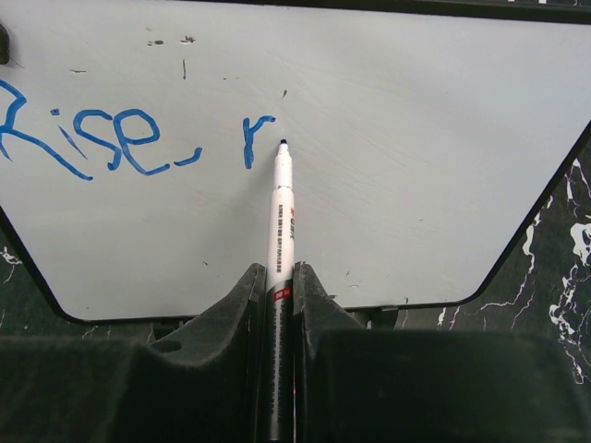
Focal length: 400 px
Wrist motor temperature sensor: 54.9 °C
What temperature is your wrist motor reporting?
54.9 °C

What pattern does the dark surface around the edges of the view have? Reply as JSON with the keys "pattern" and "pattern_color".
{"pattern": "marble-like veins", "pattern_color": "white"}

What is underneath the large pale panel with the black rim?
A dark, white-veined surface

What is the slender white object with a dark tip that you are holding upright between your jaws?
A marker pen

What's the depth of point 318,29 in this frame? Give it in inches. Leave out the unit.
5.9

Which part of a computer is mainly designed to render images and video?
The graphics card (GPU)

